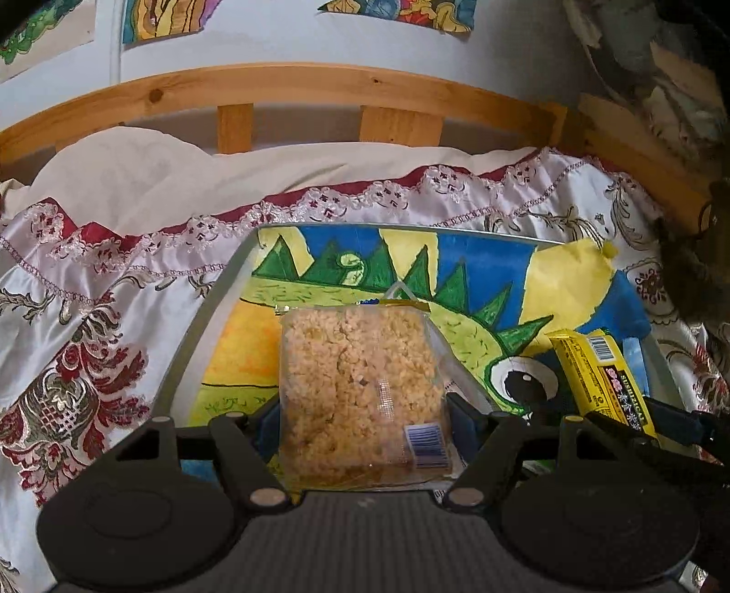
The wooden bed rail at <320, 86> — depth?
Answer:
35cm
The surface at <138, 277> and the surface at <570, 397>: which of them is farther from the lens?
Answer:
the surface at <138, 277>
Which of these two is further from the camera: the surface at <82, 368>, the surface at <457, 177>?
Answer:
the surface at <457, 177>
Need depth of the surface at <618, 267> from the camera.
Answer:
28cm
